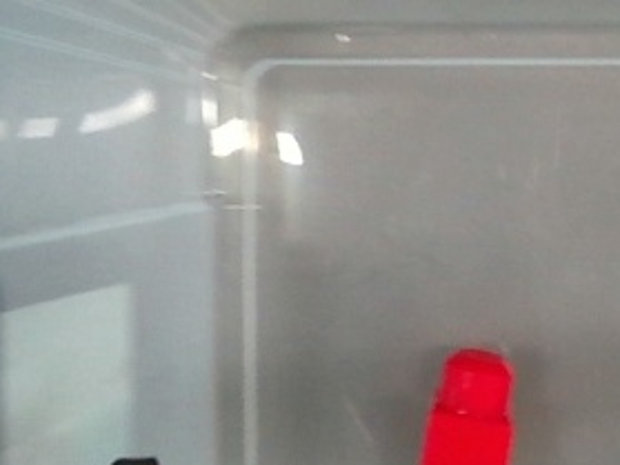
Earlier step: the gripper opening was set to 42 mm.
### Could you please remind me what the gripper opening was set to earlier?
42 mm

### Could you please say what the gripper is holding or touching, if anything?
No gripper can be clearly seen holding or touching anything in this view.

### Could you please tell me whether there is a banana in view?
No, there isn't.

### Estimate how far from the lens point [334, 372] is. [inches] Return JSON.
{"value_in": 13.9}

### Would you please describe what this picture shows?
A bright red object with a narrower end lies at the bottom of the view inside a shiny grey container with a rounded corner.

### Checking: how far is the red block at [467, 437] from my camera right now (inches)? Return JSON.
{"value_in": 12.1}

